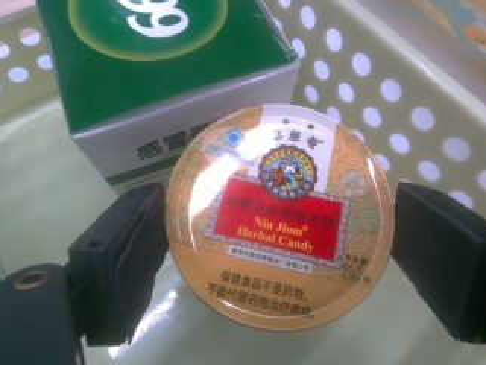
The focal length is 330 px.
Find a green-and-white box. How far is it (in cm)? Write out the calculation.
Position in the image: (167, 63)
Opposite edges: (63, 100), (287, 43)
Span in pixels = sqrt((287 - 63)^2 + (100 - 43)^2) = 231 px
Physical span: about 7.4 cm
Distance from the camera = focal length * physical span / span in pixels = 330 * 7.4 / 231 = 10.6 cm
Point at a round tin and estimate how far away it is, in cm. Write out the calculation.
Position in the image: (280, 212)
Opposite edges: (166, 217), (392, 217)
Span in pixels = 392 - 166 = 226 px
Physical span: about 5.9 cm
Distance from the camera = focal length * physical span / span in pixels = 330 * 5.9 / 226 = 8.6 cm
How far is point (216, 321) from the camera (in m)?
0.145
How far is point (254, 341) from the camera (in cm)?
14.3
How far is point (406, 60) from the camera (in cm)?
11.0
